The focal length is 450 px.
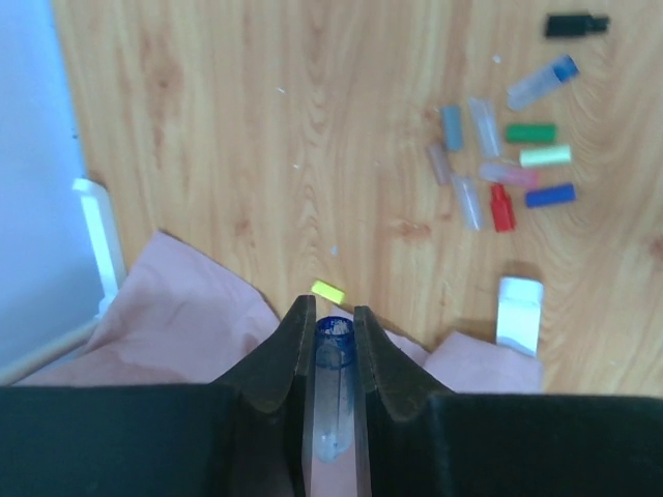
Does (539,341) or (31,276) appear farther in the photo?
(31,276)

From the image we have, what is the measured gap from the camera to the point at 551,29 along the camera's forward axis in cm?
26.5

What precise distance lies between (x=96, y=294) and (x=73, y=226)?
0.354 feet

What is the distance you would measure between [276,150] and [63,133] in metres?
0.311

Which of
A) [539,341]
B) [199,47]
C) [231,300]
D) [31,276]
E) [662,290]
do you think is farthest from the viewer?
[31,276]

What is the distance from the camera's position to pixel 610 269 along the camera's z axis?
0.998 ft

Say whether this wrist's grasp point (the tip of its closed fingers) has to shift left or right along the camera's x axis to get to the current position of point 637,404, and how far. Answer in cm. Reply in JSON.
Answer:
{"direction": "right", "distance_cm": 2.2}

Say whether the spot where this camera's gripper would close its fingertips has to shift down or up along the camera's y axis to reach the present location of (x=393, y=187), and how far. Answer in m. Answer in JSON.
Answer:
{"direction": "up", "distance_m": 0.069}

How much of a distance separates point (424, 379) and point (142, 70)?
1.530 ft

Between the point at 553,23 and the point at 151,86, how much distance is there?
365 millimetres

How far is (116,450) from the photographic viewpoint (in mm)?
31

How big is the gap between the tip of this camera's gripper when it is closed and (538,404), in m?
0.117

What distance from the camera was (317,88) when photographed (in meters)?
0.363

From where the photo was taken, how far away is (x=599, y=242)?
0.989 feet

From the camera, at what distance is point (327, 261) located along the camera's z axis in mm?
421

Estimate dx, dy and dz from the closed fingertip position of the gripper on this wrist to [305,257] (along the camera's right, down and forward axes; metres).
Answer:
(-0.027, -0.011, 0.283)

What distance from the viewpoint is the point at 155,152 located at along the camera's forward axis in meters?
0.481

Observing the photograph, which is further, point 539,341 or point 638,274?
point 539,341

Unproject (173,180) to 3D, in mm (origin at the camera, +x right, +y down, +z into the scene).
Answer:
(-170, -73, 483)

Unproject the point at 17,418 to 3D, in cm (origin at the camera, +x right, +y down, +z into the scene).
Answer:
(-2.3, 1.3, 3.3)

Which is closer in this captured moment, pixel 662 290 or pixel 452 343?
pixel 662 290

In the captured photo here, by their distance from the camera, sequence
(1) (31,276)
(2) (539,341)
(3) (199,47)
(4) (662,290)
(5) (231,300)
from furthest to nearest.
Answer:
(1) (31,276) → (5) (231,300) → (3) (199,47) → (2) (539,341) → (4) (662,290)

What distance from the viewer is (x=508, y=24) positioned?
0.927 ft

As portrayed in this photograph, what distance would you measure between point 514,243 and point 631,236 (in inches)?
2.92

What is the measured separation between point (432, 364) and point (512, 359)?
0.207ft

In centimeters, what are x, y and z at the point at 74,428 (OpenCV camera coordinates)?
(-1.9, 1.3, 3.2)

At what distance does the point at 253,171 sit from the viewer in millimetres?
427
